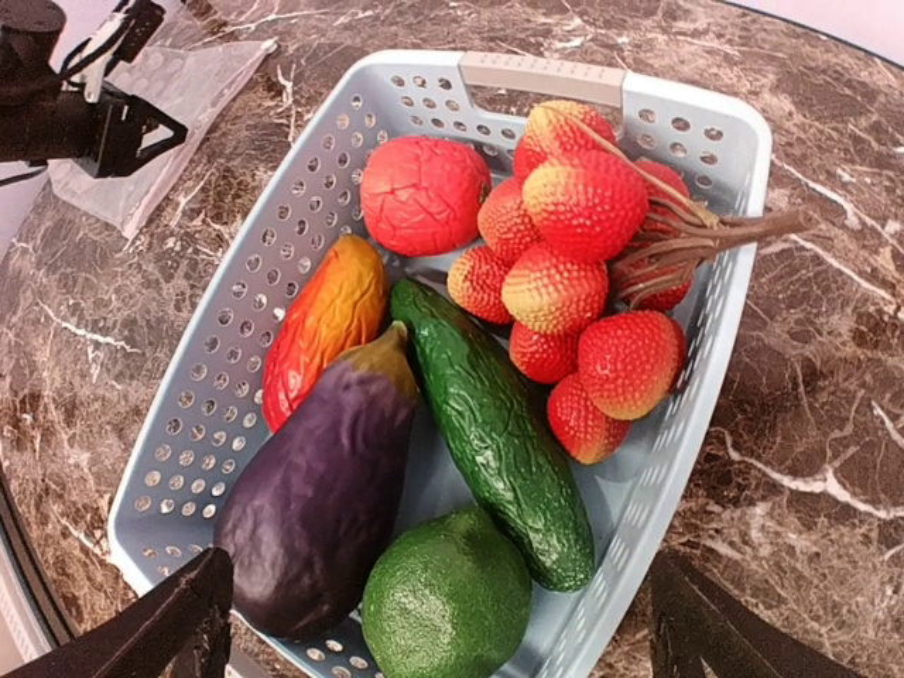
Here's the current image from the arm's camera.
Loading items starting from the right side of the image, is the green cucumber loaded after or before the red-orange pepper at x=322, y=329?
before

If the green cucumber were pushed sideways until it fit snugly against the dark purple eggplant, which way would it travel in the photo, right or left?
left

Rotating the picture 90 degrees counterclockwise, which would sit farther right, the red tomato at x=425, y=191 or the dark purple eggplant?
the dark purple eggplant

